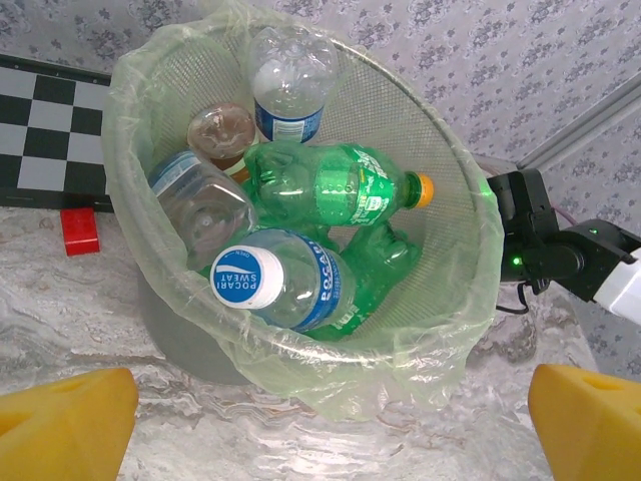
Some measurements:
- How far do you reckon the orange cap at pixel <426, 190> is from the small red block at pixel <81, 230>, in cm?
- 37 cm
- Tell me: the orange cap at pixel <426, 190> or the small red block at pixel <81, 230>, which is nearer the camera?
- the orange cap
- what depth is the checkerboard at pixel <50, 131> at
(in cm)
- 44 cm
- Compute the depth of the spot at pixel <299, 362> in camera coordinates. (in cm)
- 19 cm
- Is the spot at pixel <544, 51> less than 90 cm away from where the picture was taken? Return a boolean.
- true
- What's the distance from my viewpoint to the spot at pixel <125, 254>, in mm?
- 454 mm
